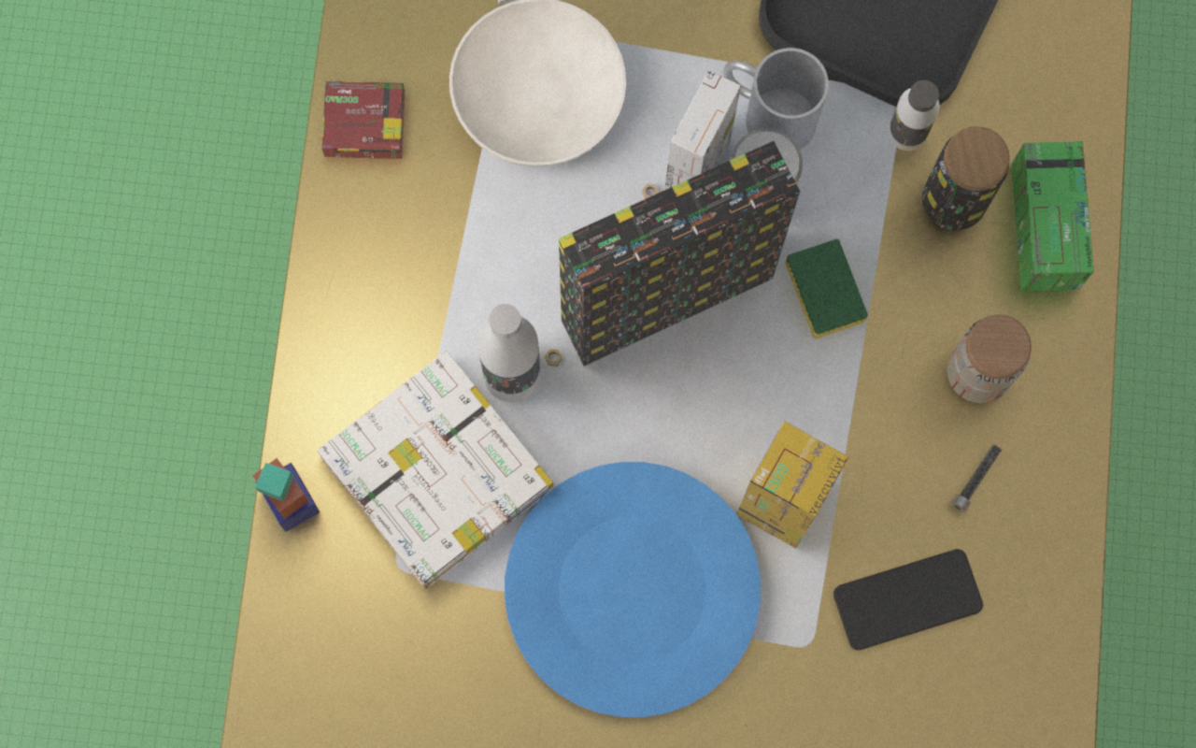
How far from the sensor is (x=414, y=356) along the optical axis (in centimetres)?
233.2

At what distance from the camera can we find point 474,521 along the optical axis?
7.397ft

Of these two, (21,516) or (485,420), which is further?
(21,516)

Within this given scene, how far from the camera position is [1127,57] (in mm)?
2415

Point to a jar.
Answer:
(989, 358)

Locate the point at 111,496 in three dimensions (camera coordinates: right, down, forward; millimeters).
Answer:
(-658, 166, 2998)

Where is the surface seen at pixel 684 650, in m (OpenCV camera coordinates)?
(0.088, 0.281, 2.257)

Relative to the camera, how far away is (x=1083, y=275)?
2.298 m

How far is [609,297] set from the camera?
210.6 centimetres

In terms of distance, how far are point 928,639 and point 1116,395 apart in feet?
2.928

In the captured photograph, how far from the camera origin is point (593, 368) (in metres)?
2.330

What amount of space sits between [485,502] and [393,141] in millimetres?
403

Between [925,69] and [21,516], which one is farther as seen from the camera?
[21,516]

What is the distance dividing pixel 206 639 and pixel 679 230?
1189 mm

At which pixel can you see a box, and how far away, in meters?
[363,120], 2.362 meters

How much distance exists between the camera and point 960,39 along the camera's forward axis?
95.06 inches

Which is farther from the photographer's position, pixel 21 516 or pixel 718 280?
pixel 21 516

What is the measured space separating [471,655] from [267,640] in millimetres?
209

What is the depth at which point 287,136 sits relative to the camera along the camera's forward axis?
311.8cm
